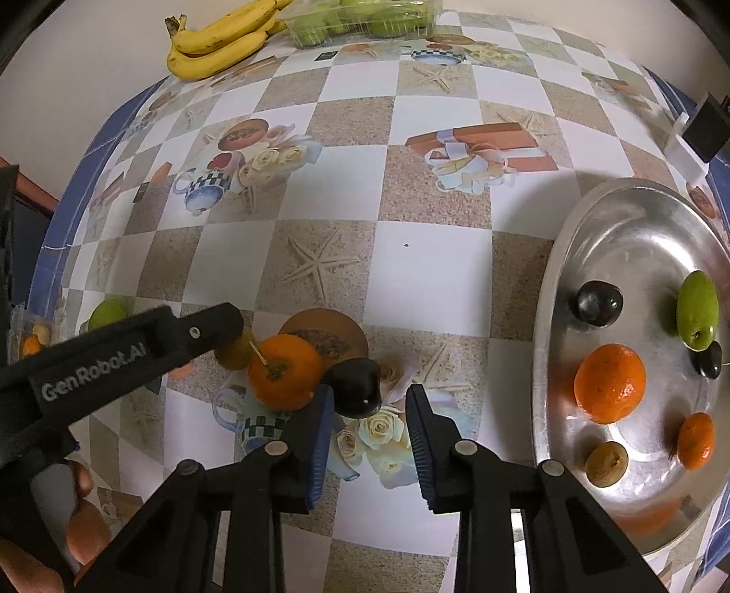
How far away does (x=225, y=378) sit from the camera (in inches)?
6.35

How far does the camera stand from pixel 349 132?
0.641ft

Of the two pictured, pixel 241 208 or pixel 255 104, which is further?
pixel 255 104

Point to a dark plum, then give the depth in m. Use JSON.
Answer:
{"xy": [356, 387], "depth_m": 0.126}

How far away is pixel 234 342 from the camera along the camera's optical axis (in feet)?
0.462

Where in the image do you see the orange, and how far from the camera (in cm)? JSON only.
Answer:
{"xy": [285, 370], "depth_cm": 12.5}

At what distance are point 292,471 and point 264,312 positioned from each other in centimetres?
11.5

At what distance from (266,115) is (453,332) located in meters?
0.242

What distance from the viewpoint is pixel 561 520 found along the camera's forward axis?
43 mm

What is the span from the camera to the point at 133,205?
23.6cm

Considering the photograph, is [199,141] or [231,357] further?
[199,141]

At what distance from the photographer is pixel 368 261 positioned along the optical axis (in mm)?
165

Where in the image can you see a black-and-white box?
(701, 129)

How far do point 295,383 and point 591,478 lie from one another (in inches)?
6.32

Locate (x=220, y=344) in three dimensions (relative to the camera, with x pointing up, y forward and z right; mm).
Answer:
(-22, 127, -69)

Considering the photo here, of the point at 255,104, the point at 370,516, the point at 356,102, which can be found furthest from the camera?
the point at 255,104

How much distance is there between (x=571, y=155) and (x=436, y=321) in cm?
16.5

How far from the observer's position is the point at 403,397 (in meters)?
0.141

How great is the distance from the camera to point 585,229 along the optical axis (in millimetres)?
121

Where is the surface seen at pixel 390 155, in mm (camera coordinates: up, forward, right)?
(95, 182, 17)

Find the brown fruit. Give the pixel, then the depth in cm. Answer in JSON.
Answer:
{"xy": [234, 353], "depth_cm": 14.1}

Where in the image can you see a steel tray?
(622,212)
